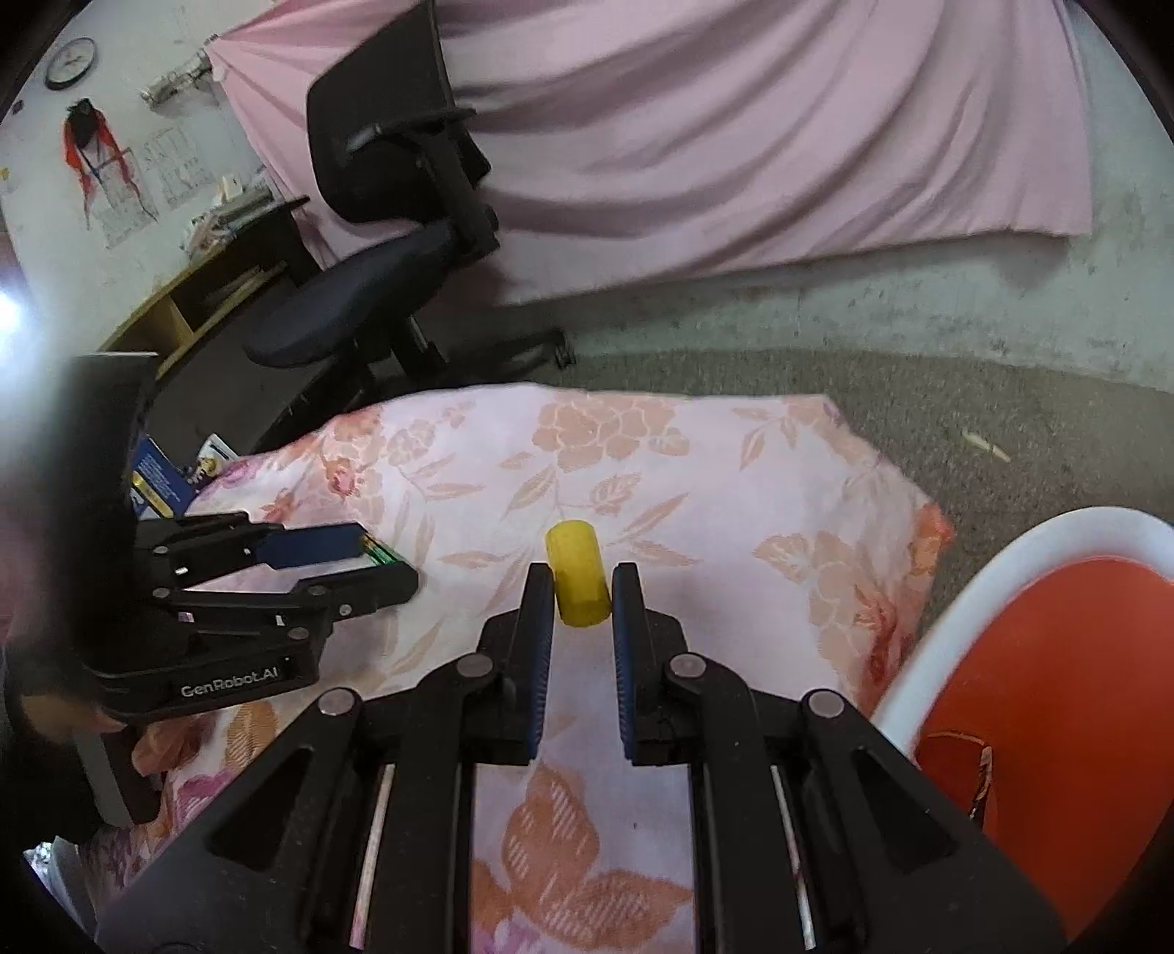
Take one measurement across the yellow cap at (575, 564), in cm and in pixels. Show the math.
Real size ≈ 3.2 cm
Edge pixels: (566, 520), (589, 626)
Size in the image = √((589 − 566)² + (626 − 520)²) = 108 px
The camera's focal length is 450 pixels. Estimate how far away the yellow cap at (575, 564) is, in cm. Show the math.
Depth = focal length × real size ÷ size in the image = 450 × 3.2 ÷ 108 = 13.3 cm
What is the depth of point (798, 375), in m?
0.887
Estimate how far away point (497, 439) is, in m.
0.226
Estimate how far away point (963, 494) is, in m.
0.572
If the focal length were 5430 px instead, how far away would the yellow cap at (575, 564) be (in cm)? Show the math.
Depth = focal length × real size ÷ size in the image = 5430 × 3.2 ÷ 108 = 160.9 cm
